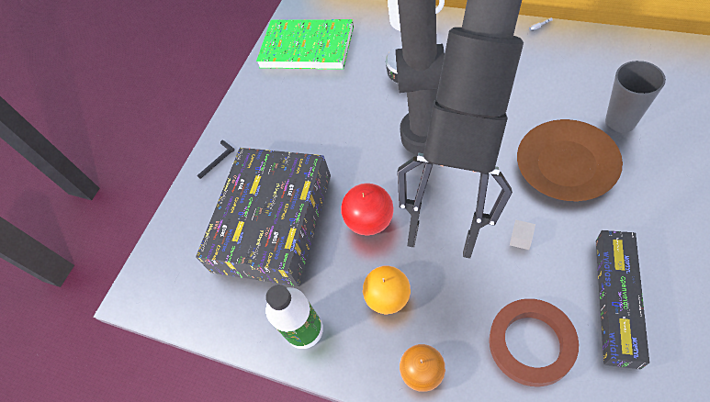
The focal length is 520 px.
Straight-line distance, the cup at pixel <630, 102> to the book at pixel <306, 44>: 62 cm.
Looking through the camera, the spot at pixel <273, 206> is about 83 cm away.
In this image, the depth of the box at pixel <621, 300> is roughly 69 cm.
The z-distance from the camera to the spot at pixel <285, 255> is 78 cm.
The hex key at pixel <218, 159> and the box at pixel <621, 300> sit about 71 cm from each other.
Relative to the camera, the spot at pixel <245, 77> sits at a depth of 108 cm.
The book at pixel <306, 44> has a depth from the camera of 107 cm.
